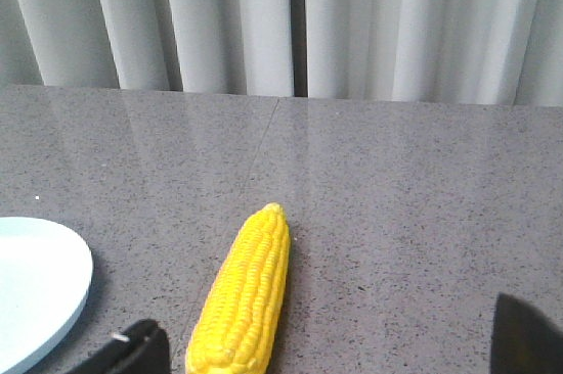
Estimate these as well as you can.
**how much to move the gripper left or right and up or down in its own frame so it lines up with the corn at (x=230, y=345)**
2.3 inches left, 4.0 inches down

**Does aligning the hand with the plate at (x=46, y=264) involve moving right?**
No

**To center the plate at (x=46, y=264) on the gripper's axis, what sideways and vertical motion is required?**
8.9 inches left, 4.2 inches down

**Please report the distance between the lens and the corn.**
11.4 inches

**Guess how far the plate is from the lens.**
15.9 inches

